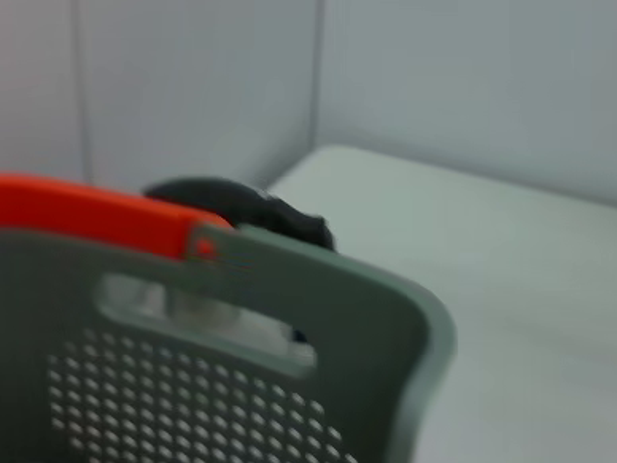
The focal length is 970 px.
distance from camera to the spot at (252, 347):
44.5 centimetres
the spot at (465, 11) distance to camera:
85.8 centimetres
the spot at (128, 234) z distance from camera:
43.7 centimetres
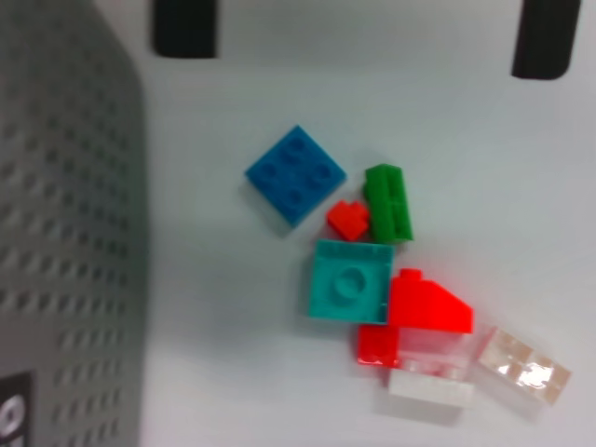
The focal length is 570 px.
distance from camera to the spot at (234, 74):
25.3 centimetres
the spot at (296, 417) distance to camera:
22.6 centimetres
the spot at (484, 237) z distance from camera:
23.1 centimetres
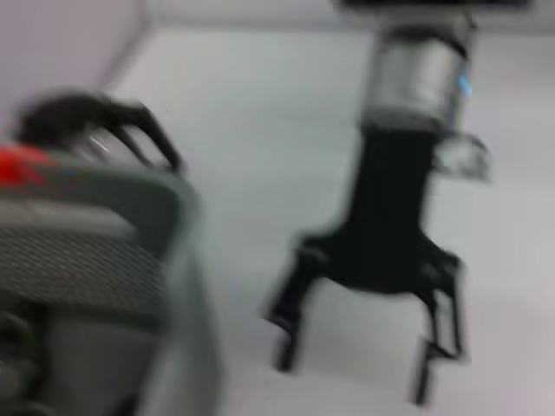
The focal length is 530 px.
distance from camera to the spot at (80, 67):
63.7 centimetres
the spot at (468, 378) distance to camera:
40.6 centimetres
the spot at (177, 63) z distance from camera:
77.3 centimetres
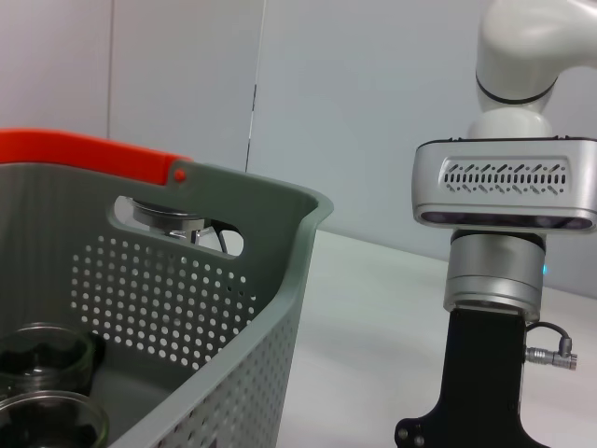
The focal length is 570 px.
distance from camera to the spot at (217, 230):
57.3 centimetres
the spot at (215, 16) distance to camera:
73.5 centimetres
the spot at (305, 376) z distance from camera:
50.9 centimetres
